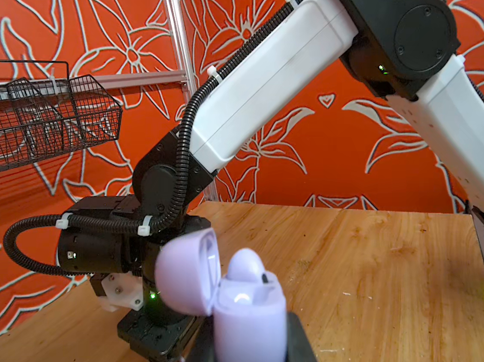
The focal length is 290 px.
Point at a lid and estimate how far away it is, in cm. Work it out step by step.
Pixel: (188, 263)
Edges: (155, 271), (220, 271)
Size in pixels = 220 − 155 = 65 px
Real size ≈ 2.0 cm
Distance from the camera = focal length × real size ÷ size in pixels = 290 × 2.0 ÷ 65 = 8.9 cm
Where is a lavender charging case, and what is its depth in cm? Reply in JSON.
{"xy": [242, 298], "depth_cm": 7.9}
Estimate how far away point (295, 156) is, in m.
0.836
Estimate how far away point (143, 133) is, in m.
0.812
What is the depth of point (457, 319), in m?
0.364
